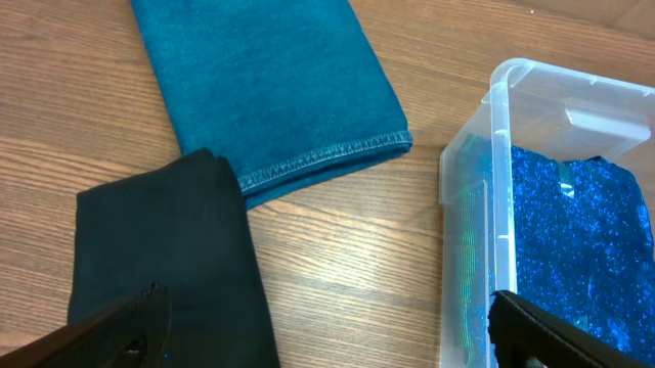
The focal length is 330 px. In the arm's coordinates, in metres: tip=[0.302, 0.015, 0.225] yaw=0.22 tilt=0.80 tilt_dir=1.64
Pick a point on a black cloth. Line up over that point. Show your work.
Black cloth: pixel (162, 234)
Going straight down, the gripper lands at: (288, 301)
Offset right in the image ≈ -0.104 m
Offset up in the image ≈ 0.048 m
Image right, in the arm's axes = (cos(yaw), sin(yaw)) = (cos(0.22), sin(0.22)) = (0.976, 0.218)
Image up, in the arm's axes = (-sin(yaw), cos(yaw)) = (-0.218, 0.976)
Move = offset right × image right + offset up × image up = -0.104 × (0.976, 0.218) + 0.048 × (-0.218, 0.976) = (-0.112, 0.024) m
Goal = tip + move = (0.302, 0.015) + (-0.112, 0.024) = (0.190, 0.039) m
Length of the move = √((-0.112)² + 0.024²) = 0.115 m
Lined up to begin with (within 0.02 m)? 0.115 ≥ 0.02, so no
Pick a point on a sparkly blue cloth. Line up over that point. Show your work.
Sparkly blue cloth: pixel (585, 265)
Going straight down, the gripper lands at: (288, 301)
Offset right in the image ≈ 0.269 m
Offset up in the image ≈ 0.033 m
Image right, in the arm's axes = (cos(yaw), sin(yaw)) = (cos(0.22), sin(0.22)) = (0.976, 0.218)
Image up, in the arm's axes = (-sin(yaw), cos(yaw)) = (-0.218, 0.976)
Move = offset right × image right + offset up × image up = 0.269 × (0.976, 0.218) + 0.033 × (-0.218, 0.976) = (0.255, 0.091) m
Goal = tip + move = (0.302, 0.015) + (0.255, 0.091) = (0.557, 0.106) m
Length of the move = √(0.255² + 0.091²) = 0.271 m
Lined up to begin with (within 0.02 m)? 0.271 ≥ 0.02, so no
